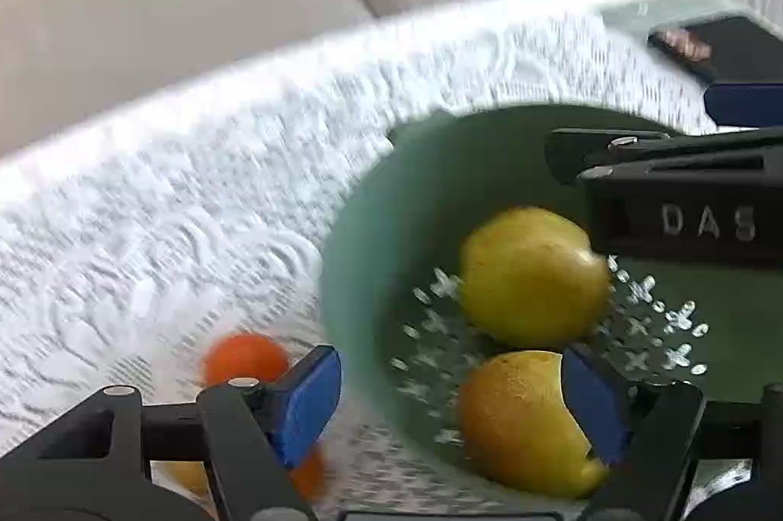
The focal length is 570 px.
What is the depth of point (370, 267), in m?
0.246
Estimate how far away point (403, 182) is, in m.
0.261
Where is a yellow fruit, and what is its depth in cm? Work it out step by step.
Location: (533, 284)
Edges: (460, 278), (609, 278)
Span in pixels = 609 − 460 = 149 px
Physical span ≈ 6.7 cm
Depth = focal length × physical span / span in pixels = 570 × 6.7 / 149 = 25.6 cm
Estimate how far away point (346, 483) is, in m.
0.230
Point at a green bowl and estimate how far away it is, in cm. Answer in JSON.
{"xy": [734, 332], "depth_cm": 24.0}
